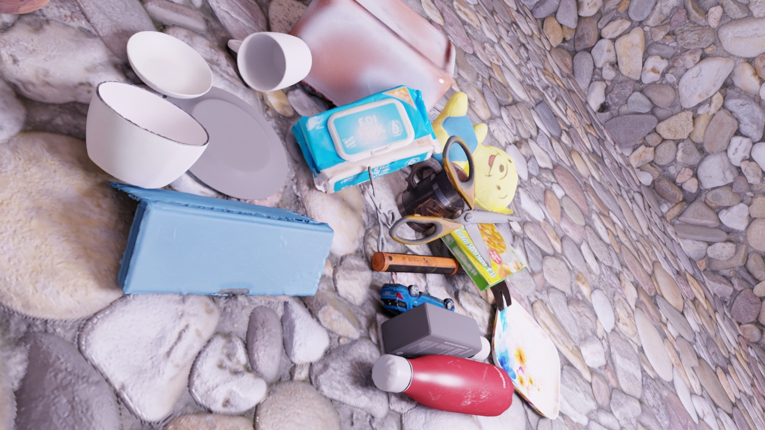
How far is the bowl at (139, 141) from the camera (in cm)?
55.4
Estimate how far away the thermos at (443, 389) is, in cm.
73.2
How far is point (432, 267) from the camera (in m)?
0.88
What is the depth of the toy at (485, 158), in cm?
99.3
